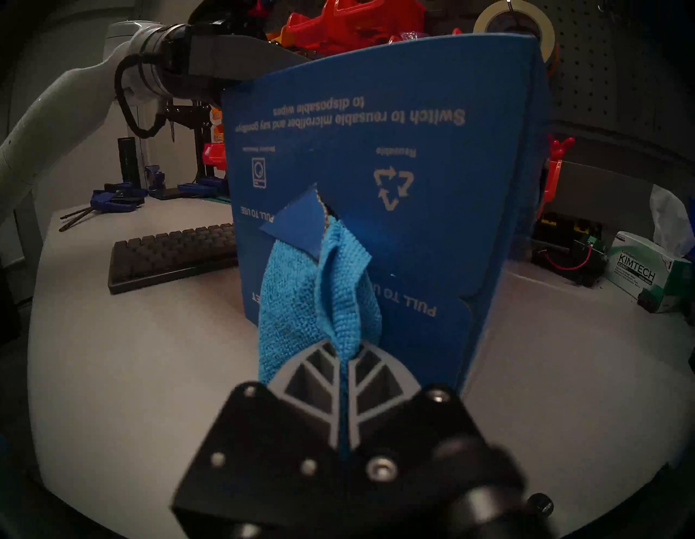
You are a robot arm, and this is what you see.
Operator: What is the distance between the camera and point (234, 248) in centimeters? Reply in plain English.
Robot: 33.6 cm or so.
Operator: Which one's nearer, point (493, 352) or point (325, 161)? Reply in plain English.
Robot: Point (325, 161), it seems.
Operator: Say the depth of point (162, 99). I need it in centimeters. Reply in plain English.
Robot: Roughly 24.0 cm.
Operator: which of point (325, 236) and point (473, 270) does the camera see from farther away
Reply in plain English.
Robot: It would be point (325, 236).
